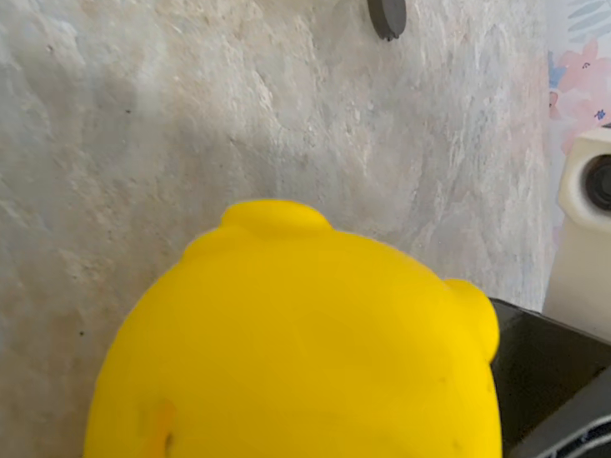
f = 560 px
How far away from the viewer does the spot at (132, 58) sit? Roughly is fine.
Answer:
The depth of the spot at (132, 58) is 170 mm.
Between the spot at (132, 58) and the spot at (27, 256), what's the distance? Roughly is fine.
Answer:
As the crow flies, the spot at (132, 58) to the spot at (27, 256) is 62 mm.
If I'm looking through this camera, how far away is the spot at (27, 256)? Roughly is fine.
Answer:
The camera is separated from the spot at (27, 256) by 143 mm.
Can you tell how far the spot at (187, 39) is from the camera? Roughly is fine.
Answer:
Looking through the camera, the spot at (187, 39) is about 188 mm away.
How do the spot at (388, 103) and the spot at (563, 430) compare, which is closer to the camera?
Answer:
Checking the spot at (388, 103) against the spot at (563, 430), the one with less depth is the spot at (563, 430).
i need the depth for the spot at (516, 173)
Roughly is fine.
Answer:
Along the camera's viewing axis, the spot at (516, 173) is 534 mm out.
